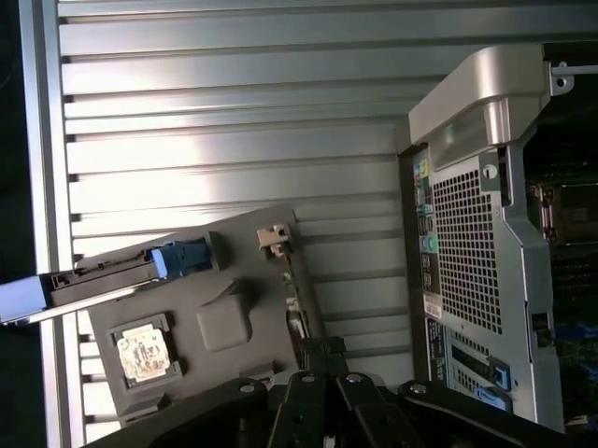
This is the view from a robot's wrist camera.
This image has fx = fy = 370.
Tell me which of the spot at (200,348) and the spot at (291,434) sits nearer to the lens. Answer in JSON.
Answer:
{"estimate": "spot at (291,434)"}
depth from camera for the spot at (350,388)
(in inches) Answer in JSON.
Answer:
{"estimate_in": 4.0}
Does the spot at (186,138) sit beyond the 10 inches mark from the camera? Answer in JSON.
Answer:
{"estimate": true}
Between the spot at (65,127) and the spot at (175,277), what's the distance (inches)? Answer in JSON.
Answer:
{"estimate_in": 9.3}
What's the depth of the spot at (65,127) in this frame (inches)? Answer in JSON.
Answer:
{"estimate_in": 14.3}
